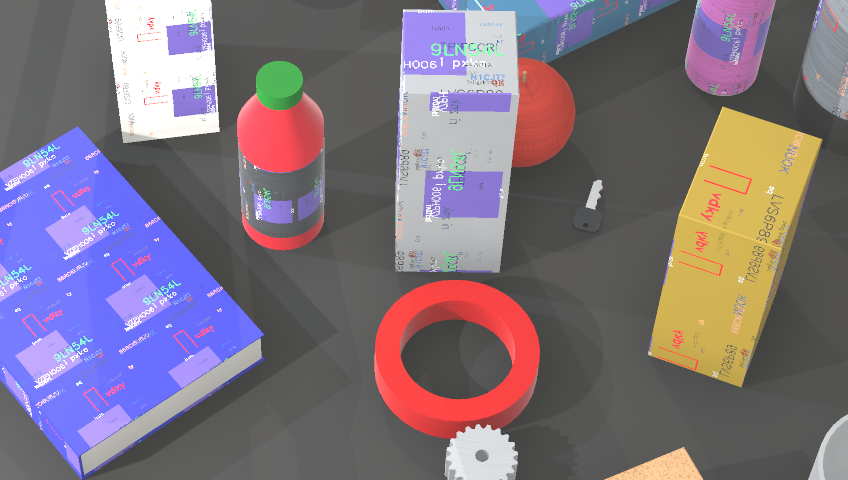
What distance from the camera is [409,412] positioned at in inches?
59.42

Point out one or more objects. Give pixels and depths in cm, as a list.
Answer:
- key (589, 212): 161.9 cm
- bottle (281, 160): 150.9 cm

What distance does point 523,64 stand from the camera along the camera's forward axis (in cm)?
160.6

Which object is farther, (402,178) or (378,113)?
(378,113)

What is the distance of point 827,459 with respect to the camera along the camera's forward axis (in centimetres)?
144.7

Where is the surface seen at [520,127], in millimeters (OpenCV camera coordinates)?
(66, -77, 1588)

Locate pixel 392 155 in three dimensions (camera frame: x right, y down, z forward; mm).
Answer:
(-22, -60, 1644)

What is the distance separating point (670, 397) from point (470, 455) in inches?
5.84

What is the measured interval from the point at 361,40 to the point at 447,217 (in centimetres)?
22.0

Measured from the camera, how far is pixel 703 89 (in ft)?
5.510

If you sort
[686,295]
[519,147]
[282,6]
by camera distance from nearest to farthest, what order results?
[686,295] < [519,147] < [282,6]

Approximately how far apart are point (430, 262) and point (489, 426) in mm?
138

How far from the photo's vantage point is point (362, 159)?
1.641 metres

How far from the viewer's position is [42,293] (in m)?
1.532

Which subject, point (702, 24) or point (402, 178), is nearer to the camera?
point (402, 178)

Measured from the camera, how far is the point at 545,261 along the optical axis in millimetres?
1598

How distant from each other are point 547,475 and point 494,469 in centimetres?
4.3

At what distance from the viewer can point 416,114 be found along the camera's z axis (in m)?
1.441
